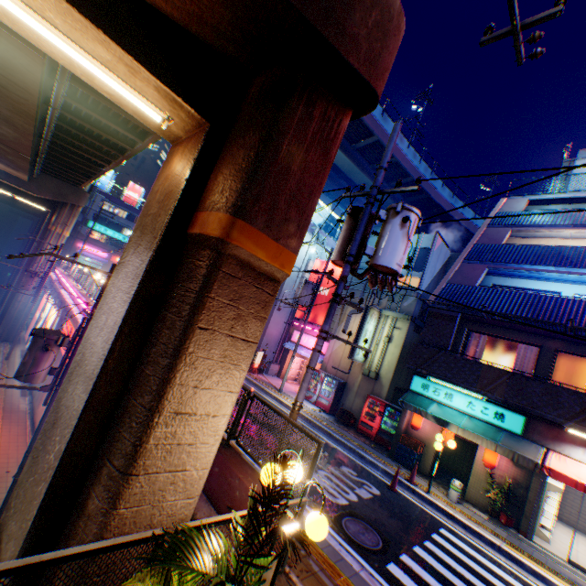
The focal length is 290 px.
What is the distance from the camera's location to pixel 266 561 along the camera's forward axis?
330 cm

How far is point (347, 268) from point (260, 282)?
330 cm

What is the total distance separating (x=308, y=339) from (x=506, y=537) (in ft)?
48.3

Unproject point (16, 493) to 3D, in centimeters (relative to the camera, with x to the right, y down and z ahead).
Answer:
(-432, 312, 457)

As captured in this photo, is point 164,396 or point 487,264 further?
point 487,264

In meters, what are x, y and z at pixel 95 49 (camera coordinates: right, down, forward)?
(-2.47, -3.05, 3.67)

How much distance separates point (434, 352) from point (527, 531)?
22.0ft

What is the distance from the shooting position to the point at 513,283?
14.6 meters

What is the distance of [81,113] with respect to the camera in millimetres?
12812

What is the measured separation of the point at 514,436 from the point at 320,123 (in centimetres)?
1304

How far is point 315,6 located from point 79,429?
6.05m

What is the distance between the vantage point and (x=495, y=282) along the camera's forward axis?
15109mm

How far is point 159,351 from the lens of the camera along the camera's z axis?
384cm

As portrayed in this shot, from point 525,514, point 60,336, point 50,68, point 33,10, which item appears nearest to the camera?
point 33,10

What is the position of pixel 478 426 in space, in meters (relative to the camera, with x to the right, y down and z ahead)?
(7.47, 5.36, 11.80)

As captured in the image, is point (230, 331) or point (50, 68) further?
point (50, 68)

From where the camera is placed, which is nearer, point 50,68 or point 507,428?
point 50,68

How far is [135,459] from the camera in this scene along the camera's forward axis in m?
3.62

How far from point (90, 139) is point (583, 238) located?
25.5 m

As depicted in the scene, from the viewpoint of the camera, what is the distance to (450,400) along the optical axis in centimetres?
1285

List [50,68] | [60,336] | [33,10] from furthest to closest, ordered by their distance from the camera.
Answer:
1. [60,336]
2. [50,68]
3. [33,10]

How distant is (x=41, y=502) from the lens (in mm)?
3693

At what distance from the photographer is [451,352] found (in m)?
13.8
